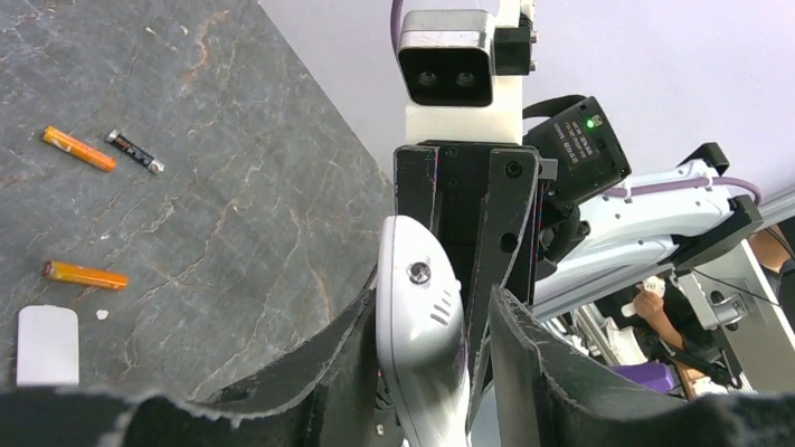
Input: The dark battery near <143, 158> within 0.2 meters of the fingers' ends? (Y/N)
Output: N
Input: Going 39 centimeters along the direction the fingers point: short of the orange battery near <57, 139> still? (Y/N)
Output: N
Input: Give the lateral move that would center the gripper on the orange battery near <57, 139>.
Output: left by 25.0 centimeters
